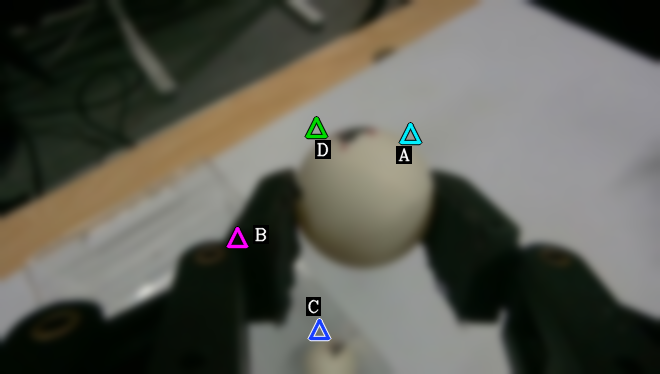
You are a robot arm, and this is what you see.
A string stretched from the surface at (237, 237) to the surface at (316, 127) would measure 0.350 metres.
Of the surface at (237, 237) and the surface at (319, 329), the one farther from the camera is the surface at (319, 329).
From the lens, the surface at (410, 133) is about 0.407 metres away.
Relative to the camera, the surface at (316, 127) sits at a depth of 0.413 metres.
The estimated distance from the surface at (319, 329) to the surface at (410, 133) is 0.244 metres.
